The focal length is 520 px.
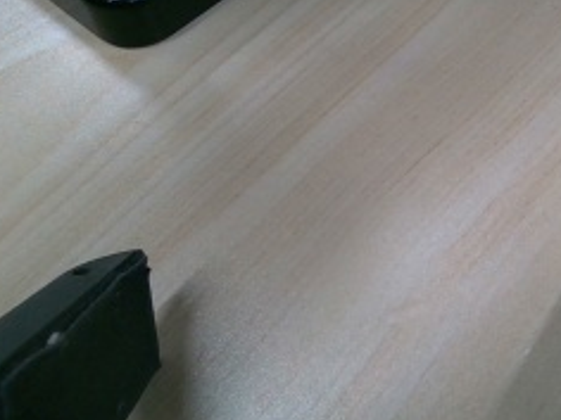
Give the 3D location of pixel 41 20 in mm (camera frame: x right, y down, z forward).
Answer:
(-63, -50, 150)

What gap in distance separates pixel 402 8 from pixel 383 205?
6.2 cm

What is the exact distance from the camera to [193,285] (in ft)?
0.356

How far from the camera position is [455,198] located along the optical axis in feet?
0.365

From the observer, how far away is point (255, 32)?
14.1 centimetres

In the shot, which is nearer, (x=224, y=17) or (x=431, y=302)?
(x=431, y=302)

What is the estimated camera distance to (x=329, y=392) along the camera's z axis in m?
0.095

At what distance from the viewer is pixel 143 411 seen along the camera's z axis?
0.098 metres

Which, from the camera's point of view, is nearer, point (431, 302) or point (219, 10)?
point (431, 302)

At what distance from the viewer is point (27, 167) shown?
12.7cm

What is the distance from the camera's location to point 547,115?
0.119 metres

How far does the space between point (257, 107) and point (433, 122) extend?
1.68 inches

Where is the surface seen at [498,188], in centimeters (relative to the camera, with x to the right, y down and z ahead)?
(4.9, -0.5, 11.1)

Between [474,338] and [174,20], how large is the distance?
0.108 m

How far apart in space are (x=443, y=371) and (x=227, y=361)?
0.136 ft

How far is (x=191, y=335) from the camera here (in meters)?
0.104

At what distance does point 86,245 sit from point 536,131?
0.344ft

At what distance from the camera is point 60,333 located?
0.067 metres

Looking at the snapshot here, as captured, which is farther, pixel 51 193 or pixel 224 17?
pixel 224 17

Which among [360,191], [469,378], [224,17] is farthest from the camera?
[224,17]

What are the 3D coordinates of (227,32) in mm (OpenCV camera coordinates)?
(-13, -47, 142)

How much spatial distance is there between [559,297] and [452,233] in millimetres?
25

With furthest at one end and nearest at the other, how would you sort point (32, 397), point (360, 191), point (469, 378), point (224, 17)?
point (224, 17) > point (360, 191) > point (469, 378) > point (32, 397)
